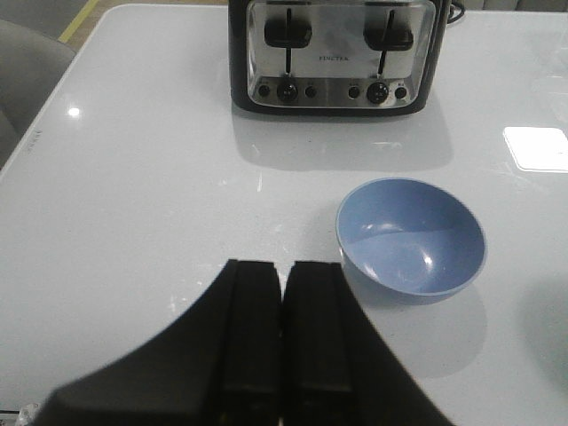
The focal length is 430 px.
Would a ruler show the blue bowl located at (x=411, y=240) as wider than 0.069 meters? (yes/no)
yes
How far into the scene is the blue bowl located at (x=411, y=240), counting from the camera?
Looking through the camera, the blue bowl located at (x=411, y=240) is about 0.452 meters away.
